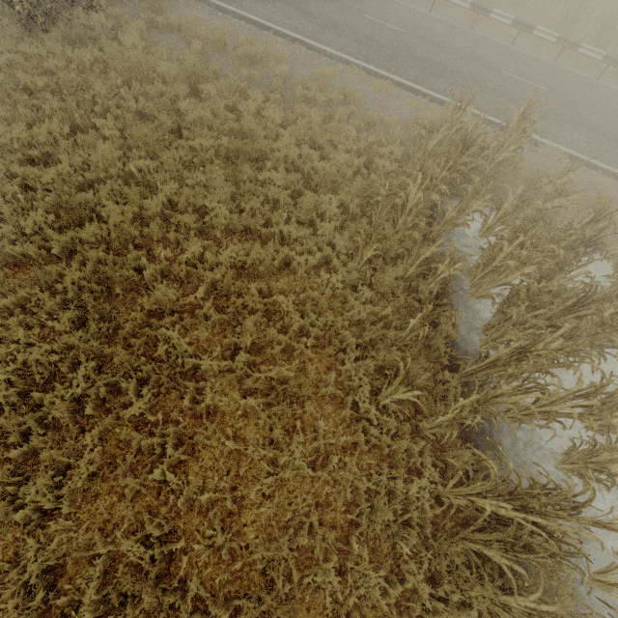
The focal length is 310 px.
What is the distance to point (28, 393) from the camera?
14.4 feet

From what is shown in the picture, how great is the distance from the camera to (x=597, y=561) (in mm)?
4684

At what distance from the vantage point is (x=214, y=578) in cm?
374

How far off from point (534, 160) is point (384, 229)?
6155 mm

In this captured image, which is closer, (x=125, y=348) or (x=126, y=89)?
(x=125, y=348)

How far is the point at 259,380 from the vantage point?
4.93 m

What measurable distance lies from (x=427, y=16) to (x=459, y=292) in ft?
47.4

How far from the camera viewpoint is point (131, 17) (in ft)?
31.9

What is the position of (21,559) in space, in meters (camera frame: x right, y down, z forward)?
(-3.30, 2.88, 3.55)

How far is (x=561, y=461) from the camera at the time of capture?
16.9 ft

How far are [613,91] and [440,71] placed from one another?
8369 mm

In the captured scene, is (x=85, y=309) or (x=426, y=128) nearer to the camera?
(x=85, y=309)

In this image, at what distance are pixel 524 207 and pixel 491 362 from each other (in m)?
3.83

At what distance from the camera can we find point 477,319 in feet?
21.3

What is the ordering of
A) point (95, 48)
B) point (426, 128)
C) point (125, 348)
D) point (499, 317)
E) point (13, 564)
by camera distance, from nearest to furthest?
point (13, 564) < point (125, 348) < point (499, 317) < point (426, 128) < point (95, 48)

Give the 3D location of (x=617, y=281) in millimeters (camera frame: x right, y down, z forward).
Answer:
(5995, -535, 6004)

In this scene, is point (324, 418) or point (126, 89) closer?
point (324, 418)

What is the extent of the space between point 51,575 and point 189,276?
4235 mm

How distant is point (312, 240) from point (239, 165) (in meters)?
2.42

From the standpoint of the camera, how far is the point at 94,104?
766cm

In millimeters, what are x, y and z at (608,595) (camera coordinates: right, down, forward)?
(4363, 4166, 4496)

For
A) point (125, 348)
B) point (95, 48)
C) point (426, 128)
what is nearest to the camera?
point (125, 348)

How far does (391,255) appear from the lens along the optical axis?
6359 mm
